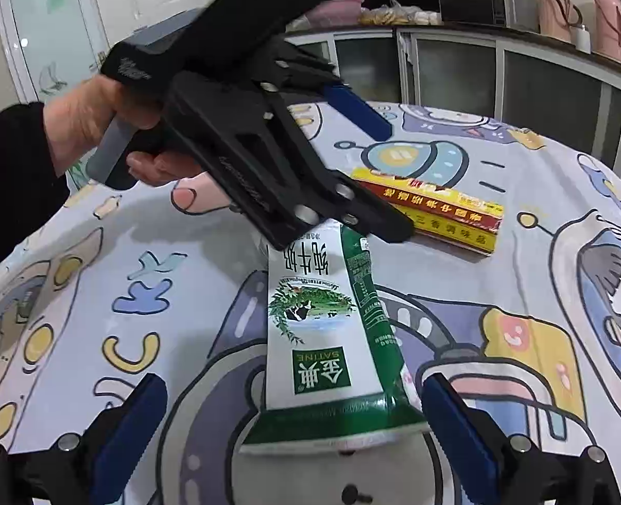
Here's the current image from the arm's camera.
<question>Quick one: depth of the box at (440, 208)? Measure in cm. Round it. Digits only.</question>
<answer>21</answer>
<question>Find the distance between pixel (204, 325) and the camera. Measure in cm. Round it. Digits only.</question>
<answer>20</answer>
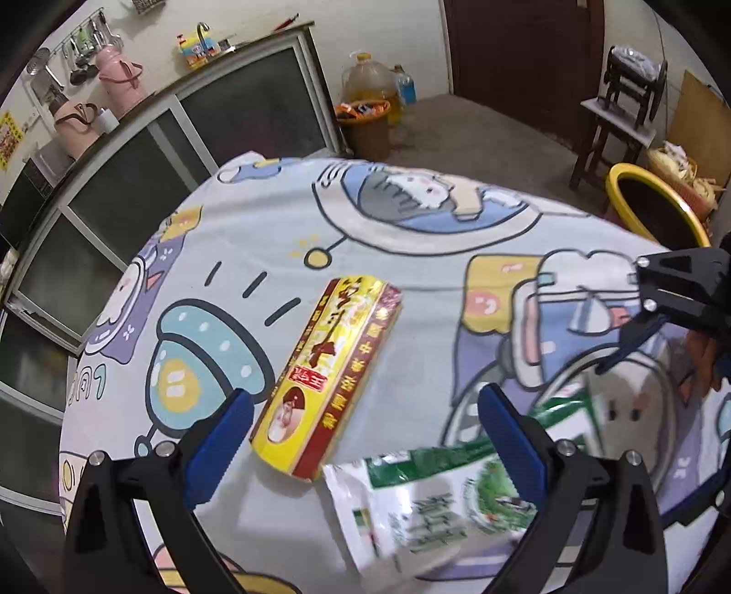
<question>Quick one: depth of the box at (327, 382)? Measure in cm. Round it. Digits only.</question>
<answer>14</answer>
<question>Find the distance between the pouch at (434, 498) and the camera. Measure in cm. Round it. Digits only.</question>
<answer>12</answer>
